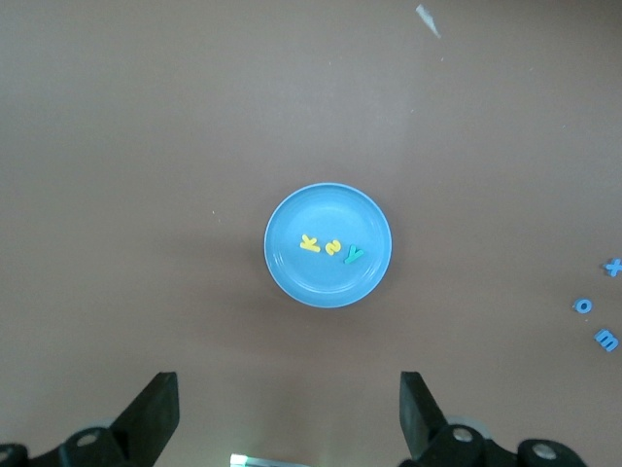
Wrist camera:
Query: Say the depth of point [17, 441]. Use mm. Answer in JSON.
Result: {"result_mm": 687}
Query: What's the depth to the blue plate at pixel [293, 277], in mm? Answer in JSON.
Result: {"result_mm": 611}
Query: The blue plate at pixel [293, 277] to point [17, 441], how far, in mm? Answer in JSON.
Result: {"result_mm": 600}
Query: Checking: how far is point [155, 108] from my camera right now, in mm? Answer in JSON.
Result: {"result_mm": 575}
